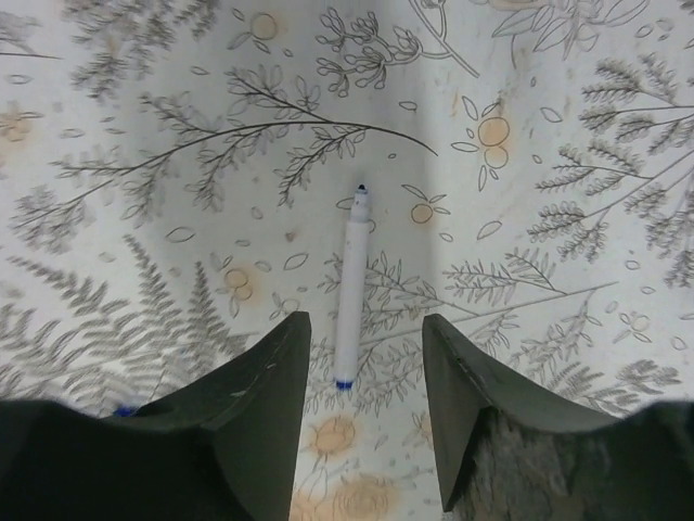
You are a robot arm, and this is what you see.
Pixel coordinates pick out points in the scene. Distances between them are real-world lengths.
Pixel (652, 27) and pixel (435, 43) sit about 8.7 cm from each other.
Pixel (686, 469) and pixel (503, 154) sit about 16.9 cm from each other.
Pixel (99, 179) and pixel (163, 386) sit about 8.7 cm from each other.
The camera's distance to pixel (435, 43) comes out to 17.4 cm.
